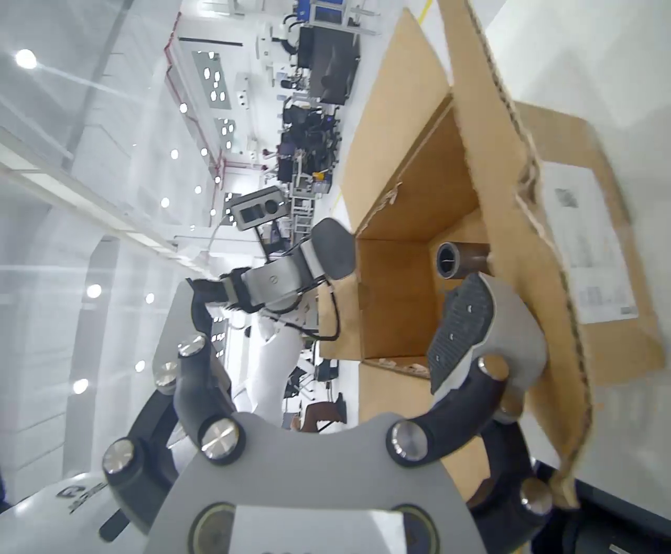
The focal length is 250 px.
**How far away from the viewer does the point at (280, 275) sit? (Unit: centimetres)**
26 centimetres

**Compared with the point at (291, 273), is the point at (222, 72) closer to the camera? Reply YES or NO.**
NO

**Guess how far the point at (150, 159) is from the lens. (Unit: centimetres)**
469 centimetres

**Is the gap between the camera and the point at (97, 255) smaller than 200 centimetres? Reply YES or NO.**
NO

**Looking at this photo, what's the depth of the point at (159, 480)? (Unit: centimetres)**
6 centimetres

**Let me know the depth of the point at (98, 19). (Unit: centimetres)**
315 centimetres

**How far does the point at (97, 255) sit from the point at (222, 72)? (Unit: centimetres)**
443 centimetres

